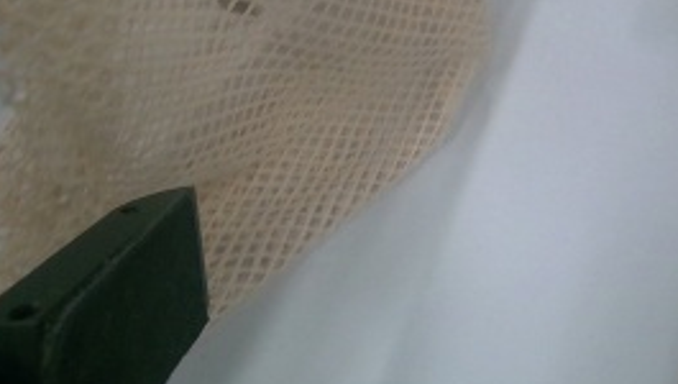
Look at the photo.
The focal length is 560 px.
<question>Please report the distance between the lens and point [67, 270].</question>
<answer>I'd say 7.1 centimetres.</answer>
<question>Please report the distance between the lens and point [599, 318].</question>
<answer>I'd say 19.4 centimetres.</answer>
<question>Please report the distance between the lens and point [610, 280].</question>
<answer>I'd say 20.1 centimetres.</answer>
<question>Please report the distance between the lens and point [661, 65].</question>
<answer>I'd say 25.8 centimetres.</answer>
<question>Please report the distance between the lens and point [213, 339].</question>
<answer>I'd say 19.7 centimetres.</answer>
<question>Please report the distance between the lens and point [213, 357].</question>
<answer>I'd say 19.4 centimetres.</answer>
